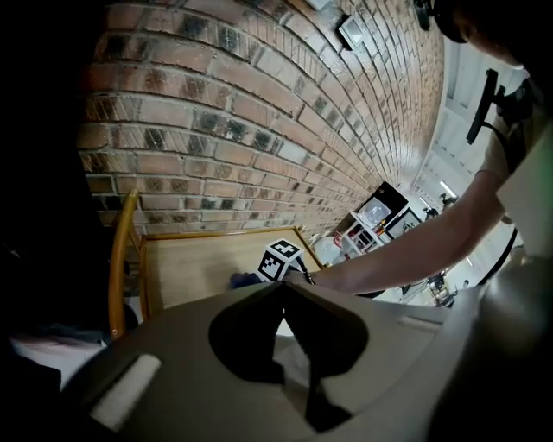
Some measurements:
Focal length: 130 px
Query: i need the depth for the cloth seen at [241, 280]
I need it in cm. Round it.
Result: 33 centimeters.
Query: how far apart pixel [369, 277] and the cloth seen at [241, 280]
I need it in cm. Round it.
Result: 30 centimeters.
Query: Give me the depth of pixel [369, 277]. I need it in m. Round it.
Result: 0.20 meters.
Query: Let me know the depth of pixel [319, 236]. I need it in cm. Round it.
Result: 137 centimeters.
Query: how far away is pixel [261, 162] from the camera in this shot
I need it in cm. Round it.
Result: 39 centimeters.
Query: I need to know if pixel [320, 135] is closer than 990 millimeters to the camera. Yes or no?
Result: Yes.
